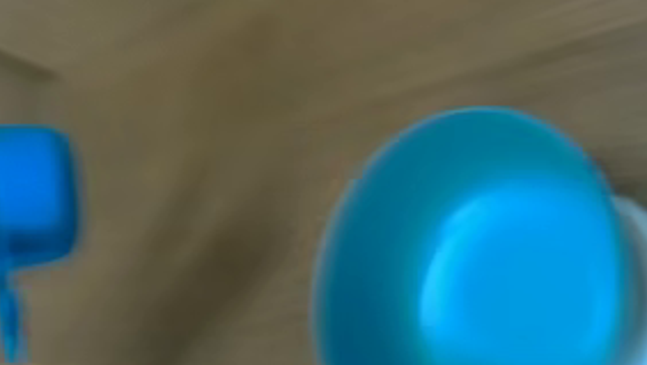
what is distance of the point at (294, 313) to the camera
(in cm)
55.0 centimetres
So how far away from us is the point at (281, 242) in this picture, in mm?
585 millimetres
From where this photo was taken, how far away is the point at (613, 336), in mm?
272 millimetres
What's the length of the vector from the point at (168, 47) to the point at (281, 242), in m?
0.319 metres
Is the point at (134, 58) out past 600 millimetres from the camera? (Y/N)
Y
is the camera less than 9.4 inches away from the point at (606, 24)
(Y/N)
N
